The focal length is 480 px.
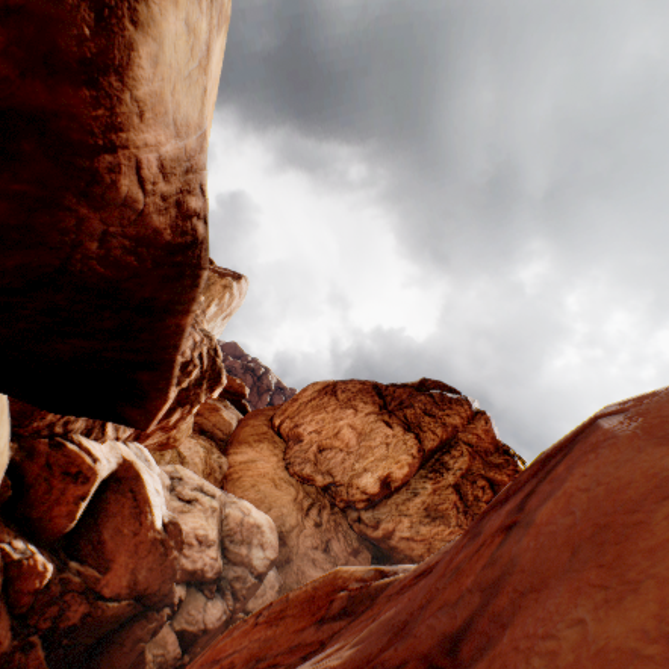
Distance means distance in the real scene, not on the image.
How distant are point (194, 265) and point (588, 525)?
2.89 metres

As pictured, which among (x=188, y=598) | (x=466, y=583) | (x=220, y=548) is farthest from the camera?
(x=220, y=548)

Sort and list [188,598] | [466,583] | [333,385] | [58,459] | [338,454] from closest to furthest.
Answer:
[466,583]
[58,459]
[188,598]
[338,454]
[333,385]

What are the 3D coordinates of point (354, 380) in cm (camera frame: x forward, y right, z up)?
(4411, 178, -430)

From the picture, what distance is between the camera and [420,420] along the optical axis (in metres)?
38.4

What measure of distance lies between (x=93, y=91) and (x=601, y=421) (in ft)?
15.8

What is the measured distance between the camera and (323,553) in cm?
3822

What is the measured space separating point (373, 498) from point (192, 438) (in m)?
15.9

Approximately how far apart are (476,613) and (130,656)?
20.1 m

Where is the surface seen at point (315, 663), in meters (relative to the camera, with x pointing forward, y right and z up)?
(6.02, -0.25, -4.13)

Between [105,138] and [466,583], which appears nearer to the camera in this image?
[105,138]

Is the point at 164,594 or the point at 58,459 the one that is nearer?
the point at 58,459

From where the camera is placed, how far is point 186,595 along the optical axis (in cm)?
2875

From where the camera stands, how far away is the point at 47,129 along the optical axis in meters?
1.31

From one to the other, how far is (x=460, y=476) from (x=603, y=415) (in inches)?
1292

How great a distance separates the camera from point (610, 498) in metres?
3.18

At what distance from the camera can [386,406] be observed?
40.8 m

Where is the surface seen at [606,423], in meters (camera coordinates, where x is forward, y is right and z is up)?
(4.48, 2.46, -0.82)

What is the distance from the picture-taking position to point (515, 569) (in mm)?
3556

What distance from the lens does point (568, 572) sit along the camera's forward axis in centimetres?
286

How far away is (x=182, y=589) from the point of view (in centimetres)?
2800

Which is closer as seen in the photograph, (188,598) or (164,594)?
(164,594)

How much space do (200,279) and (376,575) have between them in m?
9.33
